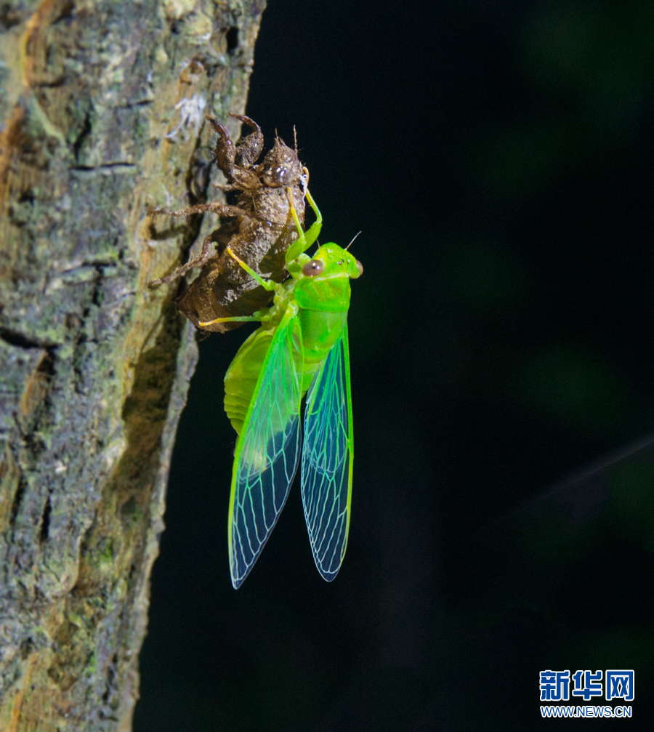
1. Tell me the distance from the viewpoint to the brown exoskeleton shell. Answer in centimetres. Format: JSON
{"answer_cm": 13.5}
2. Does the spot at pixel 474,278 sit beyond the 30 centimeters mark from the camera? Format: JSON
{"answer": false}
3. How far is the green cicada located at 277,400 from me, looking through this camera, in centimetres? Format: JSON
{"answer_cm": 14.3}
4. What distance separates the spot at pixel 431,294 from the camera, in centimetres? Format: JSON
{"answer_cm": 16.7}
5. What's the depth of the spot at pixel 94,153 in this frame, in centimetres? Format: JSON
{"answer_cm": 10.4}
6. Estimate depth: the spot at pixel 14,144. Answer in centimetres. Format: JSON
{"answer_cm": 10.1}
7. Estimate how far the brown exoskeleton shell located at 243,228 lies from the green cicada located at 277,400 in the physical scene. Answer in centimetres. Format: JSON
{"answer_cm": 2.7}
